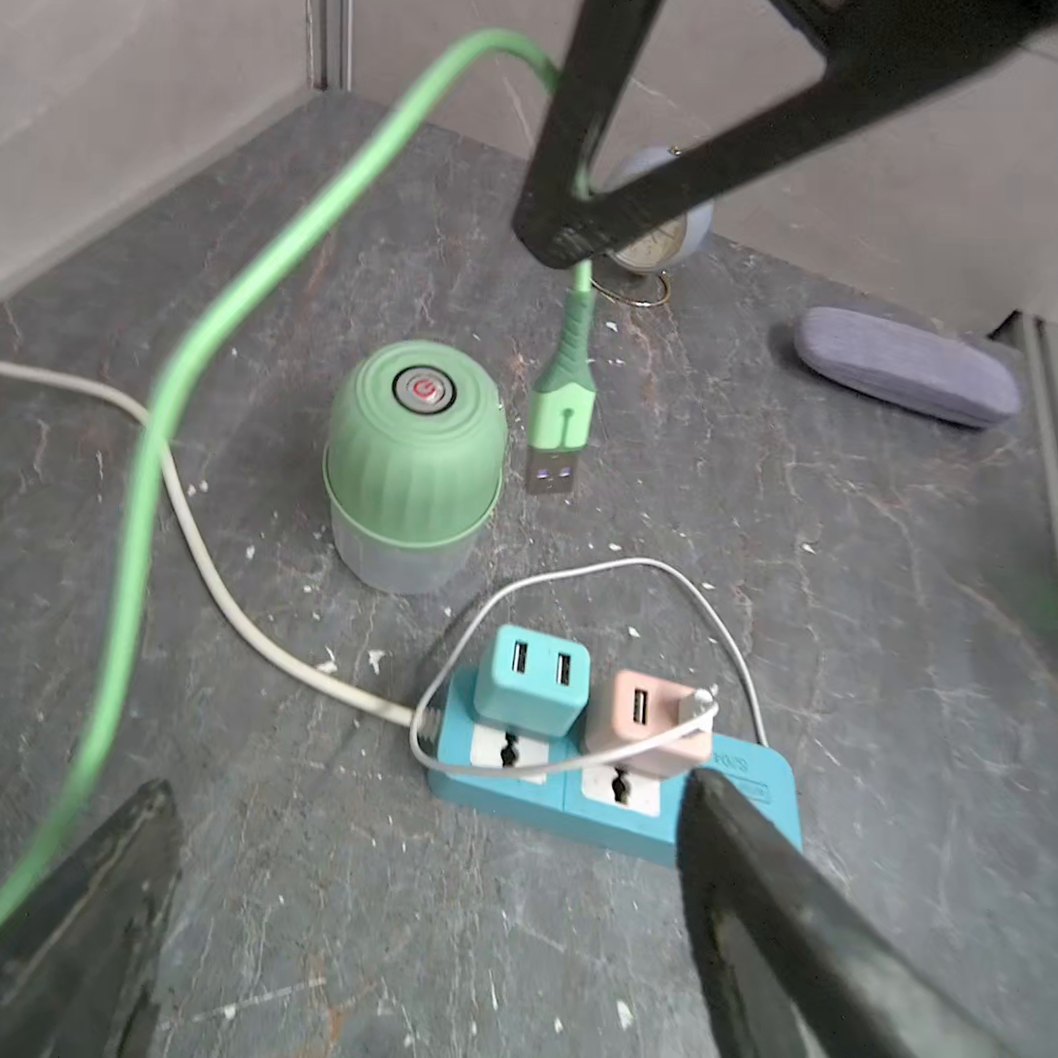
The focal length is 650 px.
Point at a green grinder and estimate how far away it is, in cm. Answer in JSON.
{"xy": [417, 413], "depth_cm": 28.4}
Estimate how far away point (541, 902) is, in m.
0.276
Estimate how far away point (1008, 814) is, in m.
0.319
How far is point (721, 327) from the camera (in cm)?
52.6
